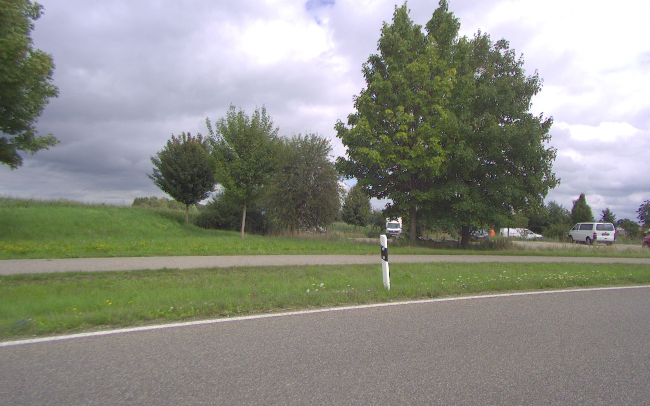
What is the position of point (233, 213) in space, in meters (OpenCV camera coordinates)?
(-8.60, 0.93, 36.35)

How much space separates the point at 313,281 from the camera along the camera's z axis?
7867 mm

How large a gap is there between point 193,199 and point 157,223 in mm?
8756

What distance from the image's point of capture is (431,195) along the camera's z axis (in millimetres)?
18107

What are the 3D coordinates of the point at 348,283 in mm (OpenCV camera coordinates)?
(476, 1550, 7648)

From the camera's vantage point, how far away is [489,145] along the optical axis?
16.8 m

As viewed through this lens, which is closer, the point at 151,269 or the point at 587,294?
the point at 587,294

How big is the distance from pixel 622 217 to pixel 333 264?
41.2 metres

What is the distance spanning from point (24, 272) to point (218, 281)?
3.37 meters

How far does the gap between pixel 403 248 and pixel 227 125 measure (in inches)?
463

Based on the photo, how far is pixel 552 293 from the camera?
7013 mm

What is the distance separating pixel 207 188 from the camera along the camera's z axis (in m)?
29.4

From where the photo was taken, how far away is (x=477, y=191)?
18871 mm

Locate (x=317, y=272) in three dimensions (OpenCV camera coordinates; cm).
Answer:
(-17, 157, 899)

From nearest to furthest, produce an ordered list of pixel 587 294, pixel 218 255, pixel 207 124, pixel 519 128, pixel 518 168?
pixel 587 294, pixel 218 255, pixel 519 128, pixel 518 168, pixel 207 124

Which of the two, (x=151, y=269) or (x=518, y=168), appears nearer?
(x=151, y=269)

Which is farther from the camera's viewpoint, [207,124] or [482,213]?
[207,124]

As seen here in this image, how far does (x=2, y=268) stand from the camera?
7.41 m

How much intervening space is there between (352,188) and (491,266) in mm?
43092

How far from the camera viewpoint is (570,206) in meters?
51.6

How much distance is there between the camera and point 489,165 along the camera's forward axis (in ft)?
56.6

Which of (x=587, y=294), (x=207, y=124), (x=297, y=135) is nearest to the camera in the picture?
(x=587, y=294)

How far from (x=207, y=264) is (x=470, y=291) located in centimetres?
570
